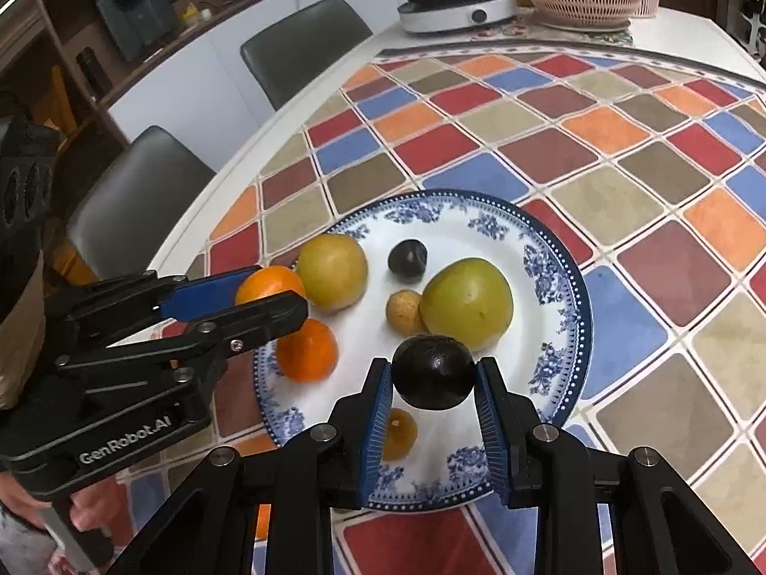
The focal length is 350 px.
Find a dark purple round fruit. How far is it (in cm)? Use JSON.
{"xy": [434, 380], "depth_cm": 10.9}
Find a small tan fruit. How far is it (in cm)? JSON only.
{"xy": [400, 433], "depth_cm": 15.8}
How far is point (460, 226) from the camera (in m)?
0.242
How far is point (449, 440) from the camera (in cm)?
16.3
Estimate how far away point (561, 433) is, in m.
0.073
